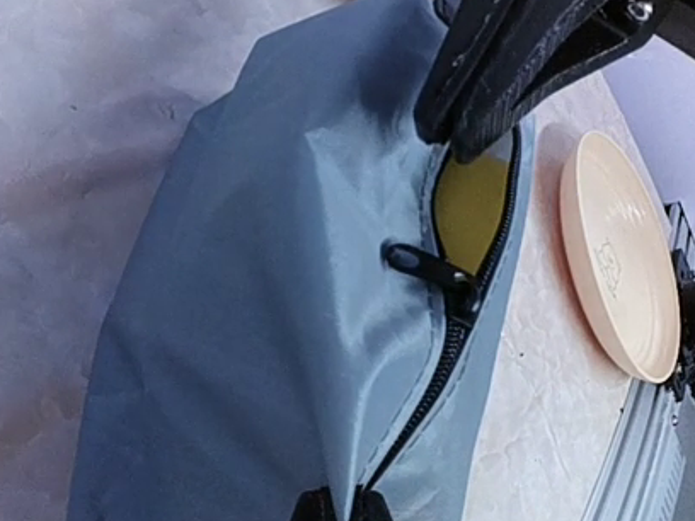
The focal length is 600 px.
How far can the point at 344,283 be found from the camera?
0.101m

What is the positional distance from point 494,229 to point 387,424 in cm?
4.6

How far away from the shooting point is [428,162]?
4.88 inches

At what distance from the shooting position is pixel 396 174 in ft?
0.393

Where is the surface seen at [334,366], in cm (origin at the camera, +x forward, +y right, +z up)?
(9.4, -0.2, -1.7)

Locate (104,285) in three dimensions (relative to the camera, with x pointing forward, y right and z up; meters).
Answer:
(0.169, -0.072, -0.008)

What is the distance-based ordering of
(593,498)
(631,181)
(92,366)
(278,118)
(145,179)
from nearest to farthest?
(278,118) → (92,366) → (145,179) → (593,498) → (631,181)

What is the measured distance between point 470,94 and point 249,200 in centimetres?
4.6

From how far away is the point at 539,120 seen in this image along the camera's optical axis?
426 millimetres

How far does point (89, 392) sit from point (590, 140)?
1.295 feet

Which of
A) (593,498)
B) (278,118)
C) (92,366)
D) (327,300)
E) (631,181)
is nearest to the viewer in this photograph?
(327,300)

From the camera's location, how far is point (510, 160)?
12.5 cm

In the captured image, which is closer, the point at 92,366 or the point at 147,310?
the point at 147,310

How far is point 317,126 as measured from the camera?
11.5 centimetres

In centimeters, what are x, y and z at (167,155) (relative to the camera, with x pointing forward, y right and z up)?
(19.6, -6.1, 3.5)

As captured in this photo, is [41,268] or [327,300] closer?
[327,300]

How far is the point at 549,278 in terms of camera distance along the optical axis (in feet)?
1.205

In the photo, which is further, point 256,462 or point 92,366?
point 92,366

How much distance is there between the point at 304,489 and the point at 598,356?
1.146 ft

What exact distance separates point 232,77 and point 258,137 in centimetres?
11.9

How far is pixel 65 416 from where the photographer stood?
150 mm

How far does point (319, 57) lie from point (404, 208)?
4.0cm

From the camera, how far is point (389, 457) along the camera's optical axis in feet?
0.331
